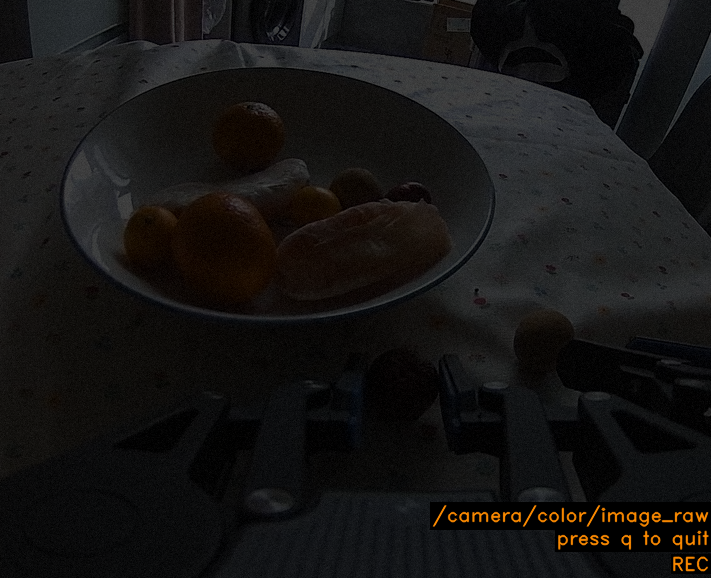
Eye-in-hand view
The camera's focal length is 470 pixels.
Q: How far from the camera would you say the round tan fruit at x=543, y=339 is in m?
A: 0.18
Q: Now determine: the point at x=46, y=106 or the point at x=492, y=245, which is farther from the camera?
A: point at x=46, y=106
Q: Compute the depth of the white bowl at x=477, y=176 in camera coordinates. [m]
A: 0.22
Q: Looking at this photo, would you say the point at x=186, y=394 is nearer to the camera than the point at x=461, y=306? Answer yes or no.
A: yes
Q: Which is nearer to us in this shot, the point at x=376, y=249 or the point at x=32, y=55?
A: point at x=376, y=249
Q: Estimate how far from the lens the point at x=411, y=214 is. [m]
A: 0.18
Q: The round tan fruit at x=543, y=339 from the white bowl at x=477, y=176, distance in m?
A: 0.09
